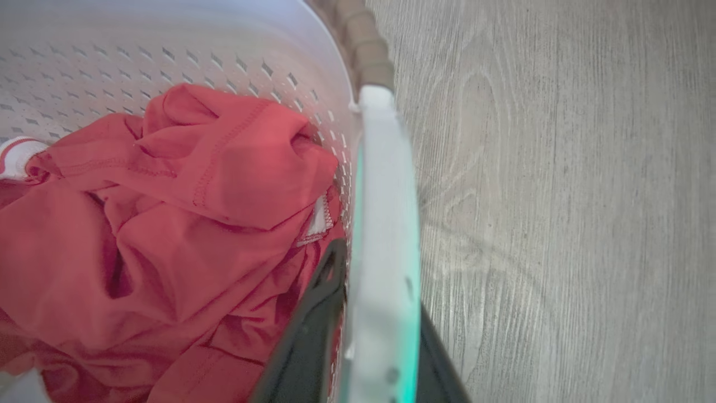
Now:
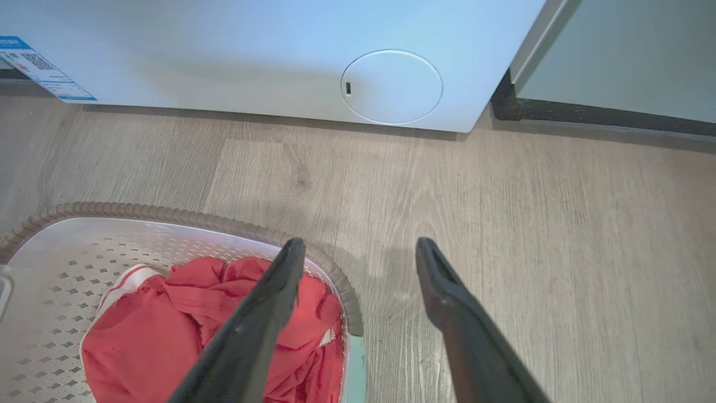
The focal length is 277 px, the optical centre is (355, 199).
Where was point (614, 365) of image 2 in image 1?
[712, 269]
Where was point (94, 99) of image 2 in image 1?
out of view
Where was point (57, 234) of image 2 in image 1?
out of view
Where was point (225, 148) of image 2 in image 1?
out of view
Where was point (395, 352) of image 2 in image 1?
[429, 245]
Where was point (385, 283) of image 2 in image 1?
[419, 158]
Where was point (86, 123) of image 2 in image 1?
out of view
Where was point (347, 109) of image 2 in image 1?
out of view
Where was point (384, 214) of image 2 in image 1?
[418, 63]
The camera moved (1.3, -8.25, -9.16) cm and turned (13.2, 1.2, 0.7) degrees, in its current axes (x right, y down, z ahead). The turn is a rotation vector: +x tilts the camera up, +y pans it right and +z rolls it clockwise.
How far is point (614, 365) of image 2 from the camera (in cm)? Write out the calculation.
Same point in image 1: (712, 269)
Lens distortion: too large to triangulate
Depth ≈ 29.5 cm
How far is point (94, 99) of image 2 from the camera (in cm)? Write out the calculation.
Same point in image 1: out of view, so can't triangulate
Depth ≈ 38.9 cm
